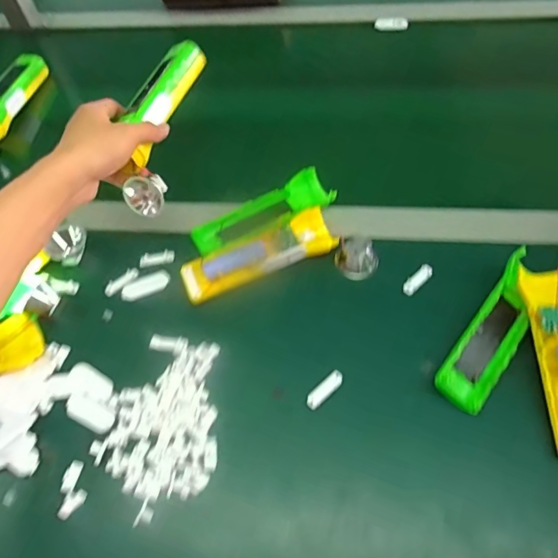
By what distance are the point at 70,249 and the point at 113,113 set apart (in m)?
0.155

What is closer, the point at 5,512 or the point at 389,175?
the point at 5,512

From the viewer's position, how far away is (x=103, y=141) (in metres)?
0.401

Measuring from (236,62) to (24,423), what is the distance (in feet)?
2.098

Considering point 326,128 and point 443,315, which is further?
point 326,128

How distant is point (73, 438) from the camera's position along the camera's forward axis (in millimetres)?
401

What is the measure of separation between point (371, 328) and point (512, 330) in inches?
5.09

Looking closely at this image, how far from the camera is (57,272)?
1.677 feet

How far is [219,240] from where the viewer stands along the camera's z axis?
517 millimetres

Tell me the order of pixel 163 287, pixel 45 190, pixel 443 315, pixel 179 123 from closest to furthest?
pixel 45 190 → pixel 443 315 → pixel 163 287 → pixel 179 123

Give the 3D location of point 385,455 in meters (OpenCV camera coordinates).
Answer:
(0.097, 0.161, 0.413)

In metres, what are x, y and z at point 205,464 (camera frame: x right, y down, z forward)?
(-0.062, 0.156, 0.381)

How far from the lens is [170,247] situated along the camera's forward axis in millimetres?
508

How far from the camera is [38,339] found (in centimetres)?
45.6

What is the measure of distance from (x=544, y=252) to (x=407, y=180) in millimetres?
304

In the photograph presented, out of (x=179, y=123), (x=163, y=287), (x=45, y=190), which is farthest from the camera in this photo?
(x=179, y=123)

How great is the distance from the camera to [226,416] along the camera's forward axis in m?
0.455

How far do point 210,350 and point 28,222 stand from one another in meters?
0.191

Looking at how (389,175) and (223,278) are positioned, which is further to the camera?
(389,175)

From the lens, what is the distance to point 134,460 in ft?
1.263

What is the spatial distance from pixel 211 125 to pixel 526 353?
22.33 inches

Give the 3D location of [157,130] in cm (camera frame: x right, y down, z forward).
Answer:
(-12.6, -15.3, 47.0)

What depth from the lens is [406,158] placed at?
73.3 centimetres
